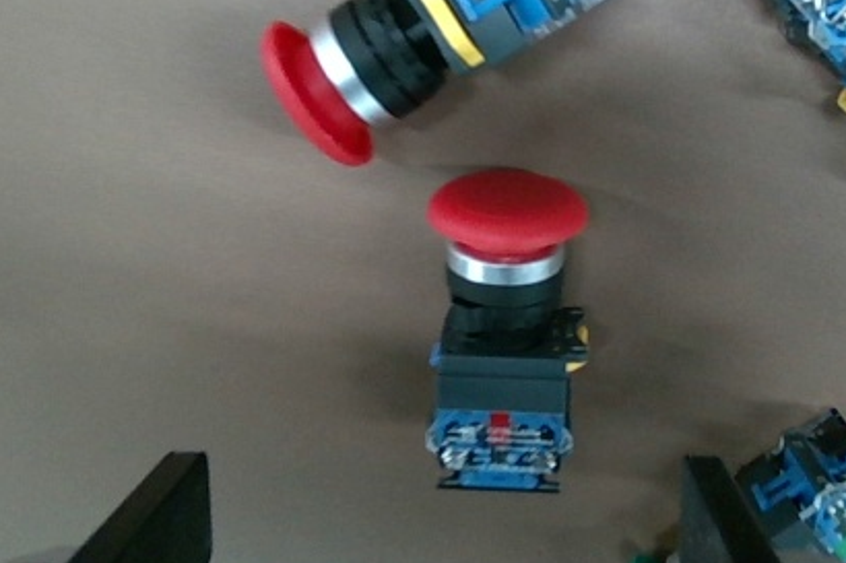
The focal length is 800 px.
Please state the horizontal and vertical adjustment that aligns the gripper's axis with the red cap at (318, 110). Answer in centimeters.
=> Move 2.9 centimeters left and 7.4 centimeters up.
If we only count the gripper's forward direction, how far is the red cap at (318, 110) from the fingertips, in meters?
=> 0.018 meters more.
